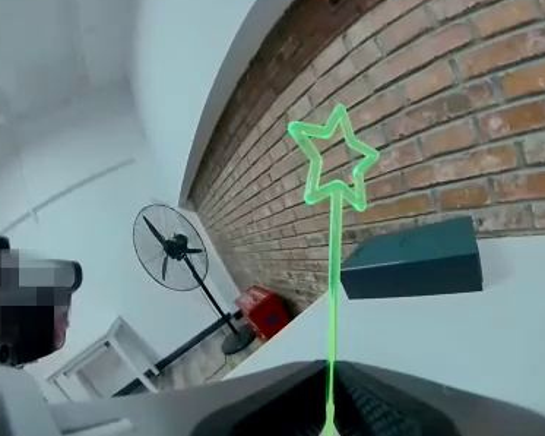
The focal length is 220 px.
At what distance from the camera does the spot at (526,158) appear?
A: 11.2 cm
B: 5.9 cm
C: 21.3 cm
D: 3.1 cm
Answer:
C
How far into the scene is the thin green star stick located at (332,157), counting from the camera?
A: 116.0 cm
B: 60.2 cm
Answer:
B
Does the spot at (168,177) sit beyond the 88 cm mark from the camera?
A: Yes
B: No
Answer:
A
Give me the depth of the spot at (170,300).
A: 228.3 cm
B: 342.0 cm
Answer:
A
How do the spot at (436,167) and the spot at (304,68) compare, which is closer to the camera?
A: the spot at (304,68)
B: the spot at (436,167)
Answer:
B
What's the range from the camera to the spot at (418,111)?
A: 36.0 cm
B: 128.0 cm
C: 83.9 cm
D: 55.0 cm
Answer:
A
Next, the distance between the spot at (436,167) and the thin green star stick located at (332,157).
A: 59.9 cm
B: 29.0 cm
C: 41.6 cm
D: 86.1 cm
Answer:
B
